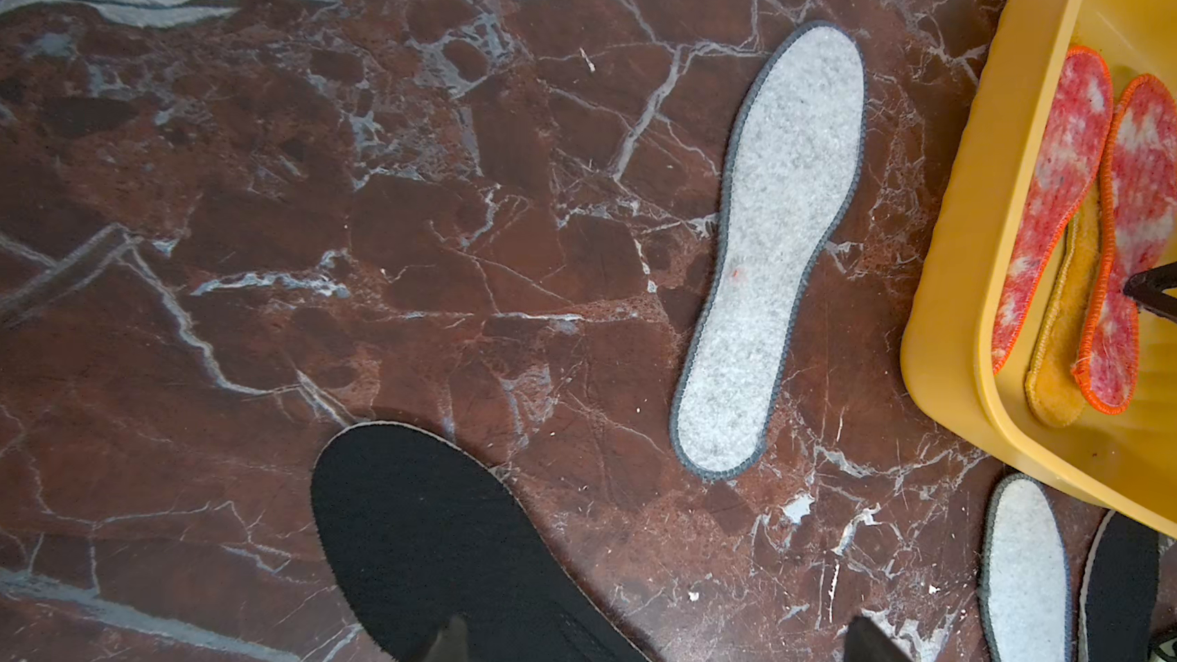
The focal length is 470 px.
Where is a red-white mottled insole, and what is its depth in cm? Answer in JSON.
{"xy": [1139, 178], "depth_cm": 33.9}
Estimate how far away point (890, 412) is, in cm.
29.9
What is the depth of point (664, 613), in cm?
25.2
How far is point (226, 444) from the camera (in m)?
0.19
